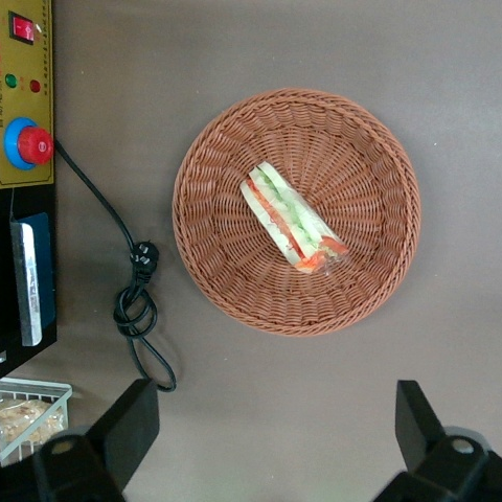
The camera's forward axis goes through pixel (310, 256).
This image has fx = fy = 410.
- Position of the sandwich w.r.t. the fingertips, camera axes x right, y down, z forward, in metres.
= [-0.009, -0.094, 0.272]
